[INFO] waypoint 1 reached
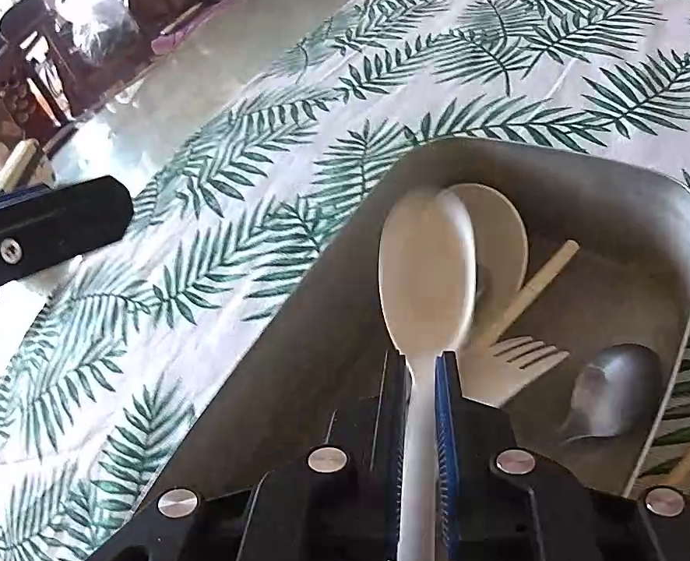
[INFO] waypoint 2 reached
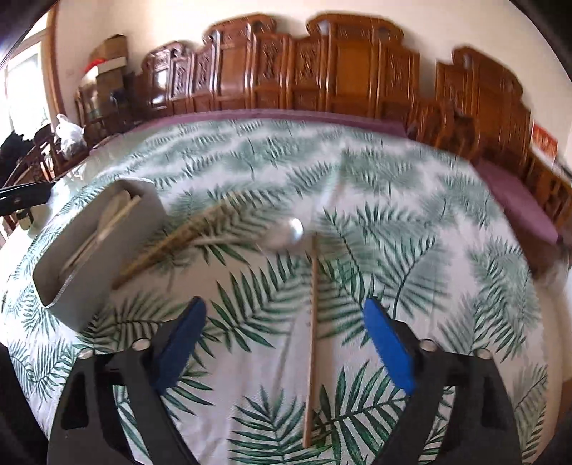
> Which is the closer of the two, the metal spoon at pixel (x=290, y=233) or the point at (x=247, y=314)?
the point at (x=247, y=314)
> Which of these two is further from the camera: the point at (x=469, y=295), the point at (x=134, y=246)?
the point at (x=134, y=246)
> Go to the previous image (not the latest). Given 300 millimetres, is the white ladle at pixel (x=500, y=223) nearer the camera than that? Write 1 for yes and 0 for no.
1
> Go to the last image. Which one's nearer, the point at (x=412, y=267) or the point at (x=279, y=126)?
the point at (x=412, y=267)
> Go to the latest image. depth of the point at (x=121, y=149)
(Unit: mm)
544 millimetres
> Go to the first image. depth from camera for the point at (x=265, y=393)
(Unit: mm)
164 millimetres
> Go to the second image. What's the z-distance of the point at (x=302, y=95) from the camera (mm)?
997 millimetres
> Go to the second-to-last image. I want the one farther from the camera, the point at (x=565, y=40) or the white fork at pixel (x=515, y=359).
the point at (x=565, y=40)
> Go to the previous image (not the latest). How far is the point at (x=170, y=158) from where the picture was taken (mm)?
417 millimetres
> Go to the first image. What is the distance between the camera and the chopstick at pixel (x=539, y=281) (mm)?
164 millimetres
